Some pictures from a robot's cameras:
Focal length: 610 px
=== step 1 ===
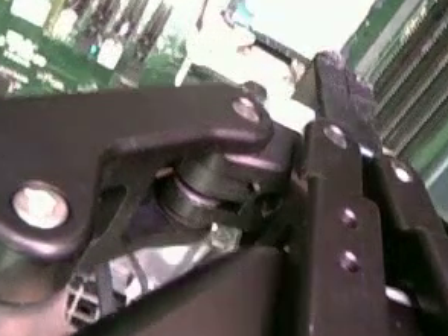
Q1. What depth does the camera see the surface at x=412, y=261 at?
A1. About 10 centimetres

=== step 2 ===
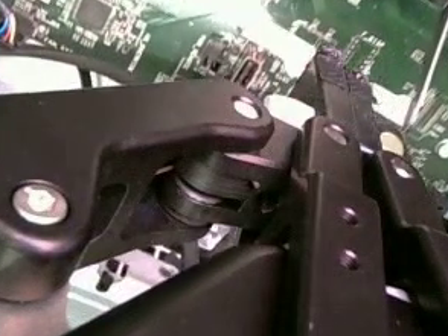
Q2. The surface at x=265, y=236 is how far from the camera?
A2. About 11 centimetres

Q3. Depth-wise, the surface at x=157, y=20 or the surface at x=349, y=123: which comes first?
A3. The surface at x=349, y=123

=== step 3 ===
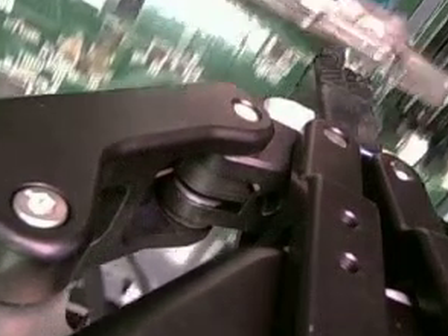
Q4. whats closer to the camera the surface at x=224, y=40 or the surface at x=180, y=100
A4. The surface at x=180, y=100

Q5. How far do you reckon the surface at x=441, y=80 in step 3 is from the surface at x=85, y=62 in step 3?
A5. About 12 centimetres

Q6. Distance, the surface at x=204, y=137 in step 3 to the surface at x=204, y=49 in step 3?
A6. About 11 centimetres

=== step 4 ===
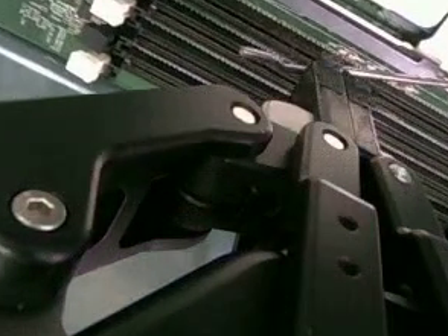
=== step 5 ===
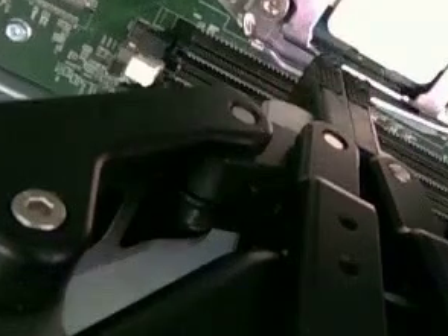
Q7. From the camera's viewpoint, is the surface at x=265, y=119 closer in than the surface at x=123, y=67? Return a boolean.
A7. True

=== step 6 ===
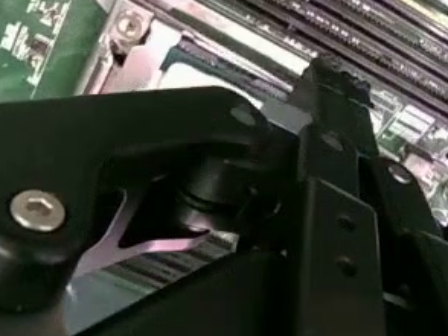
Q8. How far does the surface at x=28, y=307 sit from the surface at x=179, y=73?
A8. About 12 centimetres

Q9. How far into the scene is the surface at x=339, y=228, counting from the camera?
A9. About 9 centimetres

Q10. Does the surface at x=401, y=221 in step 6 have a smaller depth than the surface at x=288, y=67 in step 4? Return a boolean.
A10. True

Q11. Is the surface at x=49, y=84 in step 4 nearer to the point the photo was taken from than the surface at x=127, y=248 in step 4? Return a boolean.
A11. False

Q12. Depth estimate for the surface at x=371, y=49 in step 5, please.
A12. About 18 centimetres

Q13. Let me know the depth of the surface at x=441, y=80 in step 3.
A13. About 20 centimetres

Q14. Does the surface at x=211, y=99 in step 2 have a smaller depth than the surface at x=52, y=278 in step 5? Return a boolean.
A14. False

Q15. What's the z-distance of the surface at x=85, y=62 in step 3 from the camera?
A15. About 21 centimetres

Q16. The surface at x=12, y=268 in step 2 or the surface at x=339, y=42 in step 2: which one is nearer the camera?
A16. The surface at x=12, y=268 in step 2

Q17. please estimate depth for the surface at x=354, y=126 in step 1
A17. About 13 centimetres

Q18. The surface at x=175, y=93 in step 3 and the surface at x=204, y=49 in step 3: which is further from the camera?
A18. The surface at x=204, y=49 in step 3

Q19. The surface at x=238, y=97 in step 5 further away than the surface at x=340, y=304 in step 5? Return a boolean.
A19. True

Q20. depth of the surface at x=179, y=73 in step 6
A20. About 19 centimetres

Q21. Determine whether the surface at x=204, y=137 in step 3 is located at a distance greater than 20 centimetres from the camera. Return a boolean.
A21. False

